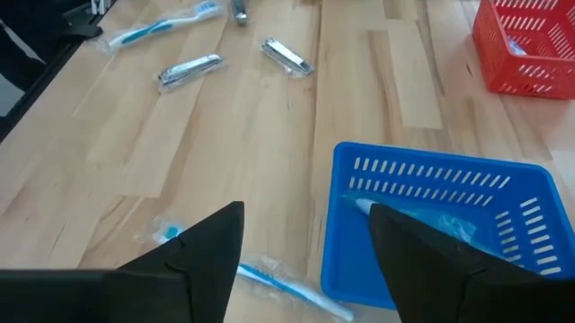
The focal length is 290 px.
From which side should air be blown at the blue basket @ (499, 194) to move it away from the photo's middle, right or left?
Left
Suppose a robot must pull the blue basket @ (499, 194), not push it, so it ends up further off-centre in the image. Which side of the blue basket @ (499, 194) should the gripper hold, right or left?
Right
